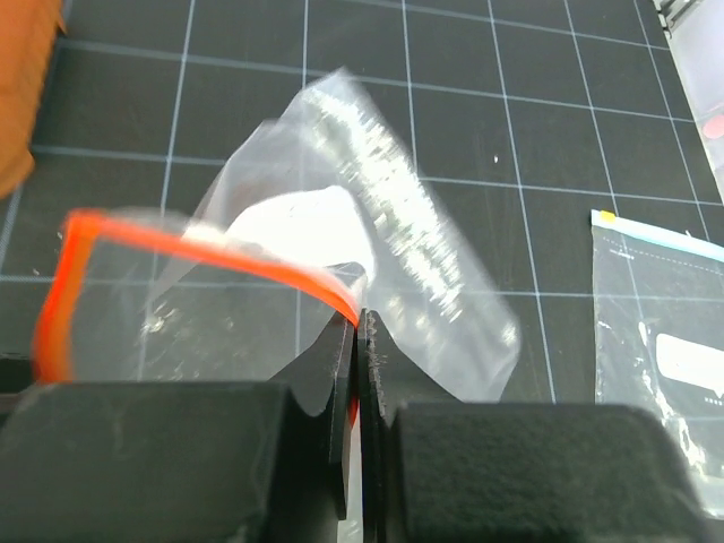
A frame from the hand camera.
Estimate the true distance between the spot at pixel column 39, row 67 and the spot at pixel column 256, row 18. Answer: about 19.8 cm
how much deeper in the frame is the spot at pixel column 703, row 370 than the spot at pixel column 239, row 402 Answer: about 36.0 cm
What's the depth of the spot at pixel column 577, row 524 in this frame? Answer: about 3.0 cm
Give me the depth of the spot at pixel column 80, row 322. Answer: about 30.9 cm
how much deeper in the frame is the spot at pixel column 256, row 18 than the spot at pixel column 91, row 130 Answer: about 7.3 cm
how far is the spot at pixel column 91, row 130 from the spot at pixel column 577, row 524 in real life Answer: about 42.5 cm
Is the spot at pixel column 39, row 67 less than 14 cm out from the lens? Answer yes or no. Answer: no
